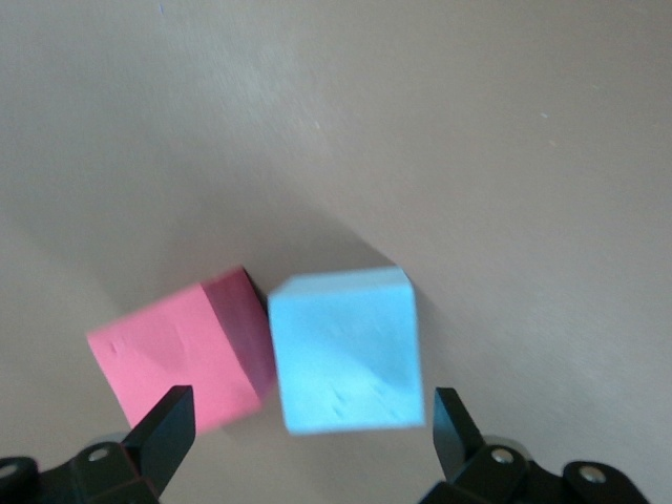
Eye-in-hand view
Tell me how far into the scene the spot at pixel (454, 203) sits, measured from the camera. No need to be exact. Don't use digits.
twenty-two centimetres
Depth to the pink cube @ (177, 357), please. No need to be exact. Don't use digits.
eighteen centimetres
Tell me which of the spot at pixel (167, 412) and the light blue cube @ (347, 351) is more distant from the lens.
the light blue cube @ (347, 351)
Depth to the spot at pixel (306, 231), please. No need to be exact. Don't use digits.
twenty-three centimetres
Tell me the distance from the viewpoint to the spot at pixel (99, 202). No need to be exact. Don't use digits.
twenty-three centimetres
What is the distance between the camera and the spot at pixel (594, 27)? No need to be exact. Don't use digits.
twenty-one centimetres
In the actual world, the pink cube @ (177, 357) is how far from the light blue cube @ (347, 351)? No need to be exact. Don't use digits.
seven centimetres
